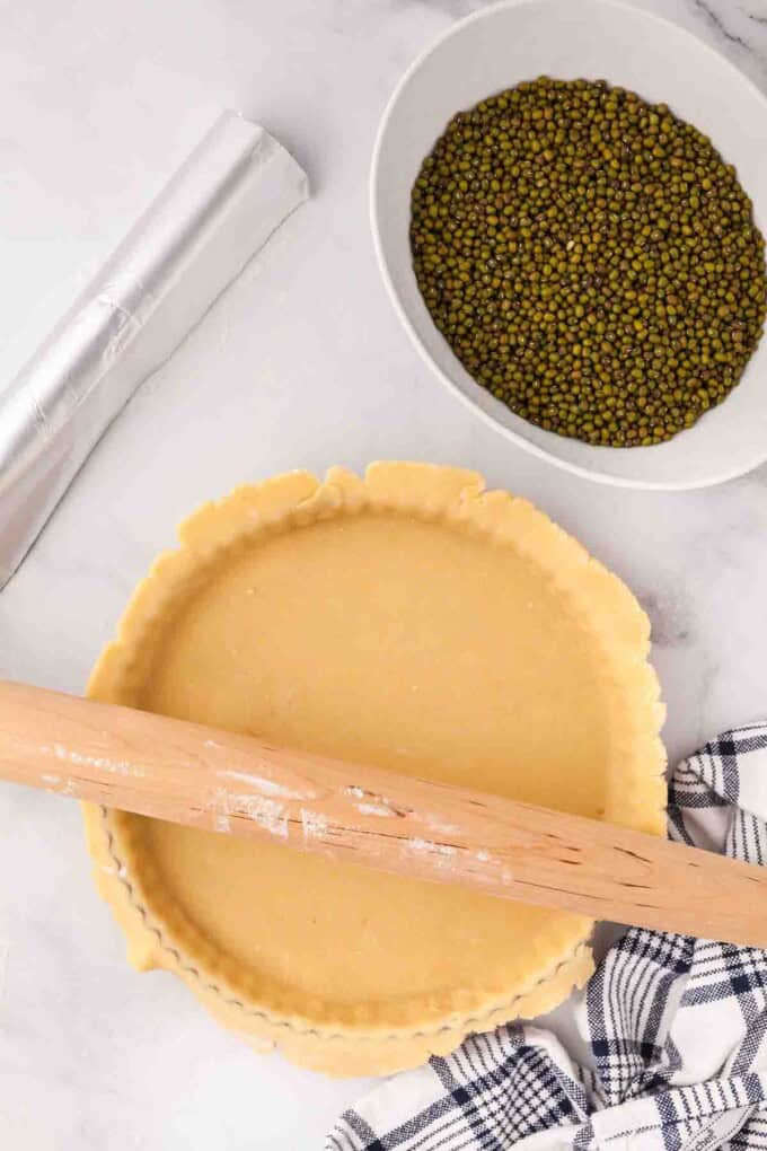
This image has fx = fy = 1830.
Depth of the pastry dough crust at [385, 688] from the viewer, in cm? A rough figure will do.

Around 84 cm.

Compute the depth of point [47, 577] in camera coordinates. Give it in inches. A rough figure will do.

34 in.

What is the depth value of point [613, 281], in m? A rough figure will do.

Point [613, 281] sits about 0.83 m away.

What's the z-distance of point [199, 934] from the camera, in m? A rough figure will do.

Point [199, 934] sits about 0.83 m away.

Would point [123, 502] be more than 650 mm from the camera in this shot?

Yes.

